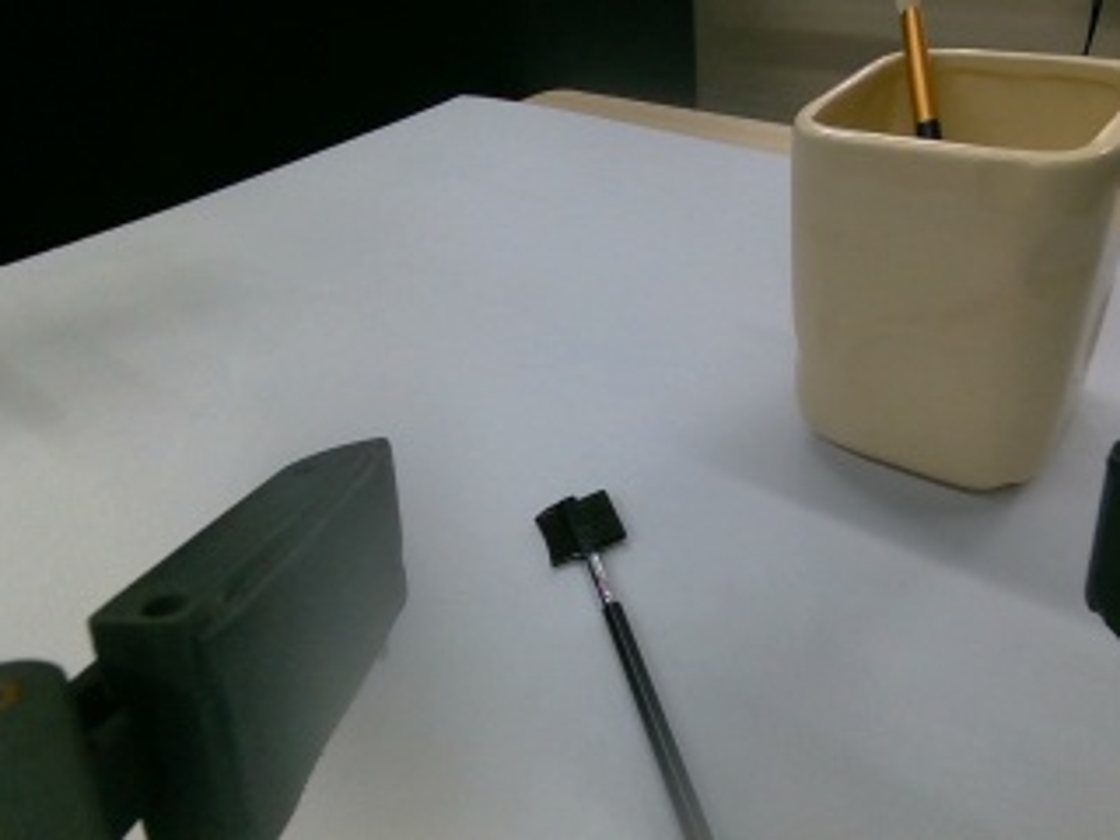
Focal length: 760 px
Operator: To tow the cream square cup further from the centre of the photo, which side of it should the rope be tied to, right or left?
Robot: right
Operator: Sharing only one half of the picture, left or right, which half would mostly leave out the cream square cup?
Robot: left
